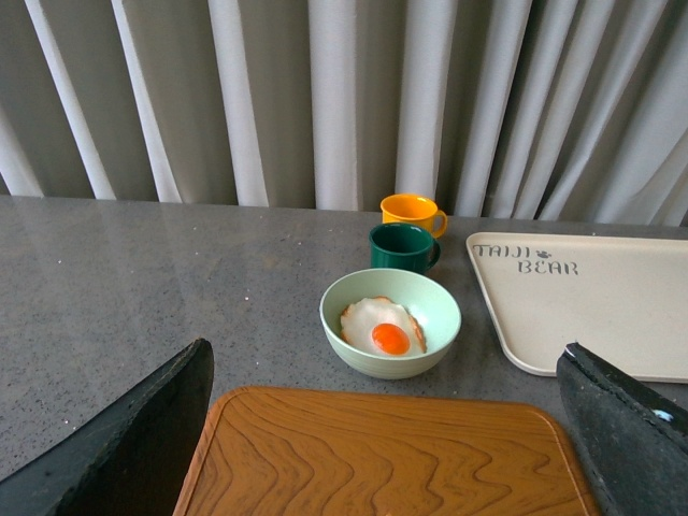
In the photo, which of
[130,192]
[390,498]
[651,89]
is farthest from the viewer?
[130,192]

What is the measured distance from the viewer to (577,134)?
615 millimetres

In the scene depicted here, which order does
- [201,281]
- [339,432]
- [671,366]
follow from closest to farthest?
[339,432] < [671,366] < [201,281]

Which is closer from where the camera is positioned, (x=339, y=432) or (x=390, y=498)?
(x=390, y=498)

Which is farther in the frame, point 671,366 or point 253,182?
point 253,182

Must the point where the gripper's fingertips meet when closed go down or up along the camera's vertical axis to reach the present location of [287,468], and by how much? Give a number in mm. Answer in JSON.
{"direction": "down", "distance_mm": 127}

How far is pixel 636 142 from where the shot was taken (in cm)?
60.3

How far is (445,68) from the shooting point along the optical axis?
1.824 ft

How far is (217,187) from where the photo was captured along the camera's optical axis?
73.1cm

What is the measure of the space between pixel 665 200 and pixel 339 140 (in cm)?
50.7

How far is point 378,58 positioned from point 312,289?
0.327 m

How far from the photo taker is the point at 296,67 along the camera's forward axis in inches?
23.88

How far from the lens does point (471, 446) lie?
329 millimetres

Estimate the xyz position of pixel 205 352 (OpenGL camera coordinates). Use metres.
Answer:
(-0.031, -0.020, -0.095)

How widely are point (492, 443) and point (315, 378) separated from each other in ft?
0.527

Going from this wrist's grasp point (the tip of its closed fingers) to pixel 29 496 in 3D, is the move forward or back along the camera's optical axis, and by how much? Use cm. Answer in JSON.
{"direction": "back", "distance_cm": 4.5}

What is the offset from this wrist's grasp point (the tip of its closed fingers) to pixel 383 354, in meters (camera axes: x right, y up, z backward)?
(0.027, -0.061, -0.291)

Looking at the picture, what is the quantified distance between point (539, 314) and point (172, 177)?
558 millimetres

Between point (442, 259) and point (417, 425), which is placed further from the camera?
point (442, 259)

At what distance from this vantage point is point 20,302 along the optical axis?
1.609 feet

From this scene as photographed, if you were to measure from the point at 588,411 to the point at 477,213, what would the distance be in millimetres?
644

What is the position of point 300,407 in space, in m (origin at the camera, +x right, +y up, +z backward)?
(-0.036, -0.119, -0.354)

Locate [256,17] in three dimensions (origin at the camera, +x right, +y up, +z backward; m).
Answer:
(-0.112, 0.316, -0.545)

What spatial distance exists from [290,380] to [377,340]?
8.9cm

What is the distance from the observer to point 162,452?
0.078 m

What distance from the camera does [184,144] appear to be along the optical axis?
26.00 inches

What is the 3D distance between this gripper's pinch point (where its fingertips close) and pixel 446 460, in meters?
0.259
